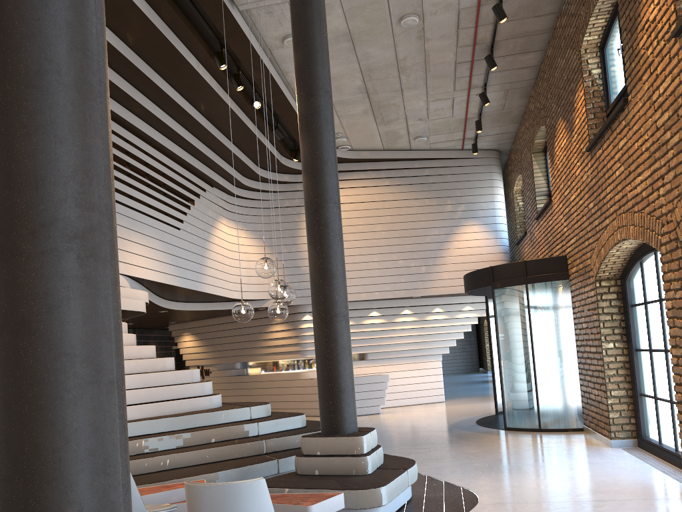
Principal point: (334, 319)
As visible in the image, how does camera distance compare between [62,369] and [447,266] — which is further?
[447,266]

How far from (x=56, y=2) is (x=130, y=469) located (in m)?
5.39

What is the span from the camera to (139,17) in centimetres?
718

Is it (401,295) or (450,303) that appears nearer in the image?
(401,295)

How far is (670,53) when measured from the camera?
4.93m

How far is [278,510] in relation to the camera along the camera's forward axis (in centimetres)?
460

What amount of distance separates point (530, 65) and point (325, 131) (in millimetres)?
5863

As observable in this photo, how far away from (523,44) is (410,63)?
177 cm

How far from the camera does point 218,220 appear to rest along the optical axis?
1255 cm

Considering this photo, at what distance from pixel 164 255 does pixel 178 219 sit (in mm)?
1060

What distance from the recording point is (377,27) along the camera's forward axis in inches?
334

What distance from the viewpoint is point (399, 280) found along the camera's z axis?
1396 cm

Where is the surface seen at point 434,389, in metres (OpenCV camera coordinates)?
(2.67, 1.84, 15.60)

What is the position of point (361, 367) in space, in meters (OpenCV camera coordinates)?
(0.70, 1.25, 15.25)

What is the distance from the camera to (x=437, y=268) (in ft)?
46.0

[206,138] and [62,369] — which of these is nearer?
[62,369]

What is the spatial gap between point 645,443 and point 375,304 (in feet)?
25.7

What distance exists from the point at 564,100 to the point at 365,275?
6301 millimetres

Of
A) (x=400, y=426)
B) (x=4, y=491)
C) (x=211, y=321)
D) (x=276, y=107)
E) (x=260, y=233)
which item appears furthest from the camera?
(x=211, y=321)

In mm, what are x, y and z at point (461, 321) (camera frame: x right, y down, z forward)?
(3317, 54, 15333)

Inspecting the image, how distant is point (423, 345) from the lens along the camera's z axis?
15.3 m

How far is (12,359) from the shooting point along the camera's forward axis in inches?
58.2

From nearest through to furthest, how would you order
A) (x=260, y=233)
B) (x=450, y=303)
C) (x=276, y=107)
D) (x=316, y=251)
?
1. (x=316, y=251)
2. (x=276, y=107)
3. (x=260, y=233)
4. (x=450, y=303)
